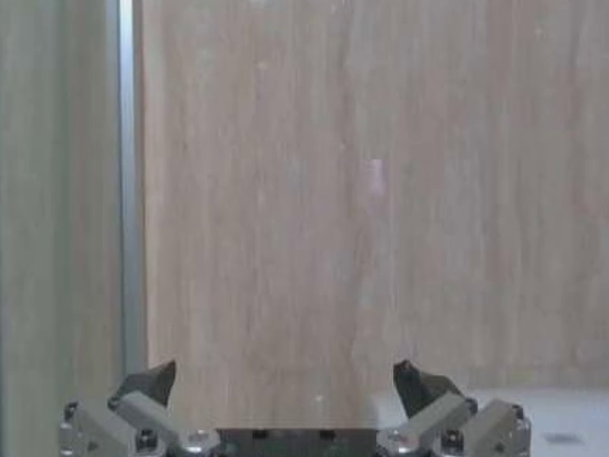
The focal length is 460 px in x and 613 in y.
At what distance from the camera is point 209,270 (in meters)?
0.750

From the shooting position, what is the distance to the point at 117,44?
2.306 ft

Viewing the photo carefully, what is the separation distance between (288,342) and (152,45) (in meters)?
0.435

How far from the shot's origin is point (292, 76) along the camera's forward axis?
0.772 metres

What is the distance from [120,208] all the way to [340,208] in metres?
0.357

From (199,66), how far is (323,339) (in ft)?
1.309

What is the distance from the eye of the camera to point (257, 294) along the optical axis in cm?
75.7

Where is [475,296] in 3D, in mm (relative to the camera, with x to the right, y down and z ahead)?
(286, 88, 797)

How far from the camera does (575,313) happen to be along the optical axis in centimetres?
80.6

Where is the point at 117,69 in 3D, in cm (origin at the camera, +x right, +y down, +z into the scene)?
(-29.6, -18.7, 70.2)

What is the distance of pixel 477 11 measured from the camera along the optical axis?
2.623 ft

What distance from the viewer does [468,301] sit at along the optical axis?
79.6 cm

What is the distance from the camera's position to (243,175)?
76.1 cm

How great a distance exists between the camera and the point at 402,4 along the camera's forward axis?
788 millimetres

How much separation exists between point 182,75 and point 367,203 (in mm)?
349

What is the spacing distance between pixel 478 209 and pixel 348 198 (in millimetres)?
222

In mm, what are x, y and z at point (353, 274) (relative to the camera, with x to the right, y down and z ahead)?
(78, 59, 777)

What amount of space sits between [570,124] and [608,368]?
314 millimetres
